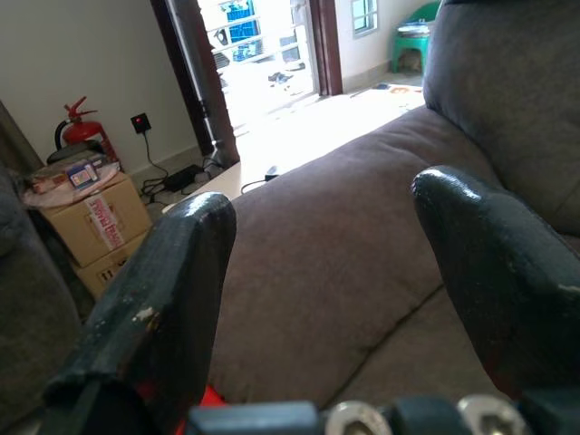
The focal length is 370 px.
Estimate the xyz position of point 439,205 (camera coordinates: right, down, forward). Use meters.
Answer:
(0.037, -0.002, 0.090)

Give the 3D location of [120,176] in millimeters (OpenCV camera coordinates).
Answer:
(-473, -103, 1048)

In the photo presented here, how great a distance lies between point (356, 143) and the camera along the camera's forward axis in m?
0.64

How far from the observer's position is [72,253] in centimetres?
99.6

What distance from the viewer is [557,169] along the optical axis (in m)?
0.54

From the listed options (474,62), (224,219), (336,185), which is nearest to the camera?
(224,219)

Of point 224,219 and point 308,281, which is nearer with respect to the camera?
point 224,219

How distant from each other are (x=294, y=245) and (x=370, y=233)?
0.343 feet

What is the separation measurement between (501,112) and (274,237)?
1.373 feet

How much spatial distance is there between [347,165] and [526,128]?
0.28 meters

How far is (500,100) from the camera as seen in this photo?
0.57 m

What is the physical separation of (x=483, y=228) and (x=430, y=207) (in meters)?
0.03

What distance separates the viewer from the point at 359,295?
43.5cm

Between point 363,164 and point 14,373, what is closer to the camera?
point 363,164

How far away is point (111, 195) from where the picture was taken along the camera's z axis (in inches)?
40.17

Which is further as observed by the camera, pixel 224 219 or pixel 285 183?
pixel 285 183

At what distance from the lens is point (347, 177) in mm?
536

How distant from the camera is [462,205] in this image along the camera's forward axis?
0.254 ft

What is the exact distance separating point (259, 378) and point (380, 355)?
6.07 inches

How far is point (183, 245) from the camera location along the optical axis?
0.220 ft

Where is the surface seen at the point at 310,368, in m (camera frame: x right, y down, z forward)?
(0.024, 0.166, 0.393)

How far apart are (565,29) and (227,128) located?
2.701 feet

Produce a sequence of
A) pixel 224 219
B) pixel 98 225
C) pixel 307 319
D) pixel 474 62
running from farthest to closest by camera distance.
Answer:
pixel 98 225
pixel 474 62
pixel 307 319
pixel 224 219
